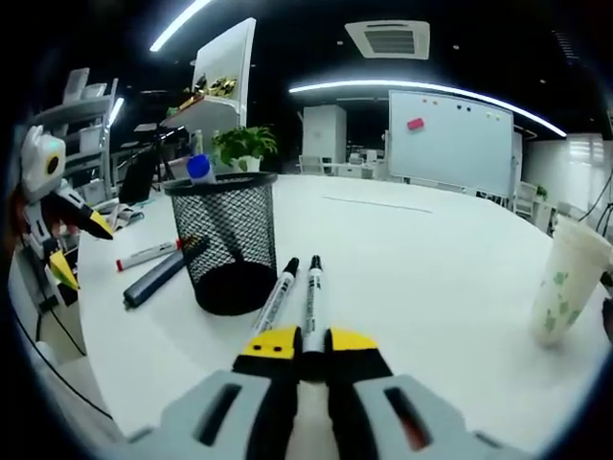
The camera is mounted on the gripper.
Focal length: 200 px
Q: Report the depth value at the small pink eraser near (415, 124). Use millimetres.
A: About 1031 mm
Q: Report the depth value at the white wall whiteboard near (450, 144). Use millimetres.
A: About 960 mm
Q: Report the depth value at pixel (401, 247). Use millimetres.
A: About 256 mm
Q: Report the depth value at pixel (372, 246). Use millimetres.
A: About 260 mm
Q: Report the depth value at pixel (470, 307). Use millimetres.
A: About 132 mm
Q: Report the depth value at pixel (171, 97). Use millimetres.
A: About 756 mm
